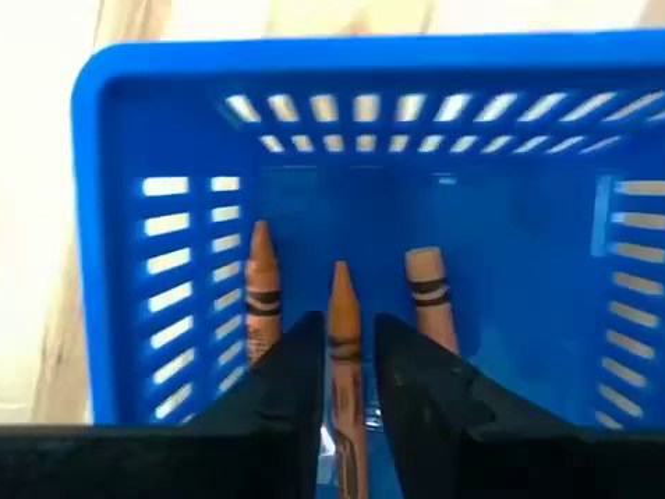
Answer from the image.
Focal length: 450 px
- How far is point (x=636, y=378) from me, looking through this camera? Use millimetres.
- ~107 millimetres
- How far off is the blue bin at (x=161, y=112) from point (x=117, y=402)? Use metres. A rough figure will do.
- ~0.05 metres
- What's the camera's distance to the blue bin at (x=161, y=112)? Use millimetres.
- ~71 millimetres
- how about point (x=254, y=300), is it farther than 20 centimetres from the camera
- no
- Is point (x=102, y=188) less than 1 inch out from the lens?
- no
